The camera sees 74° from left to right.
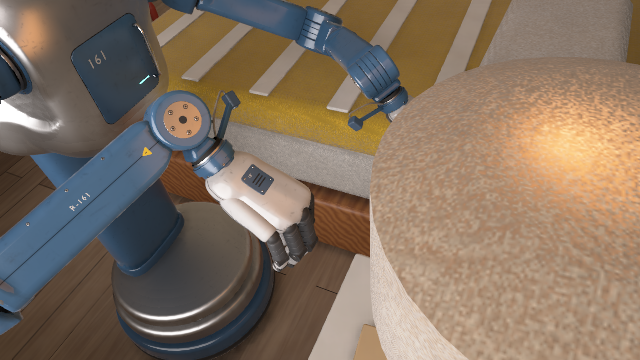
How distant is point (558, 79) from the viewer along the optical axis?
17.21 inches

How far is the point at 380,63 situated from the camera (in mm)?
811

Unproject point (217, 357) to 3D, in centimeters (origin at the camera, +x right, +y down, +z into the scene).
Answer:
(-38.6, 66.8, 160.5)

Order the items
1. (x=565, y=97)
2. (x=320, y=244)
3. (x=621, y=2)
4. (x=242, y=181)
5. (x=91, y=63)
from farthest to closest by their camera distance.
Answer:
(x=320, y=244)
(x=621, y=2)
(x=91, y=63)
(x=242, y=181)
(x=565, y=97)

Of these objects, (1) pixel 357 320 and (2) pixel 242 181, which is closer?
(2) pixel 242 181

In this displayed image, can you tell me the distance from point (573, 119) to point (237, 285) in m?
1.289

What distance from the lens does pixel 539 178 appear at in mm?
351

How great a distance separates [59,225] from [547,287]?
0.502 m

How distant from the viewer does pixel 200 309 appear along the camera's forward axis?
4.671 feet

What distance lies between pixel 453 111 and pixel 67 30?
729 mm

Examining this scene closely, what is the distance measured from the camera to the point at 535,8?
1.446 meters

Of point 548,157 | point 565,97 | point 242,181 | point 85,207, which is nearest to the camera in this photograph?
point 548,157

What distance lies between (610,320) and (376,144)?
1.110 metres

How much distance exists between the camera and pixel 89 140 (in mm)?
915

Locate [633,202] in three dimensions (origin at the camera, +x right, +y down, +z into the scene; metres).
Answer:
(0.240, 0.017, 0.327)

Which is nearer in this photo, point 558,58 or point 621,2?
point 558,58

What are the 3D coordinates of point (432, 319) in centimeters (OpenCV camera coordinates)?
(8.4, 10.4, 31.9)

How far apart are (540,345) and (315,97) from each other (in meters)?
1.240

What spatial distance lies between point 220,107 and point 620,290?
1448 mm

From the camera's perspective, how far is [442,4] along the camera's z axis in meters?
1.815

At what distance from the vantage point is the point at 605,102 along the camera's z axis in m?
0.407

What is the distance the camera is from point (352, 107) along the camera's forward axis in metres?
1.397

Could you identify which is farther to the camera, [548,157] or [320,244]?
[320,244]
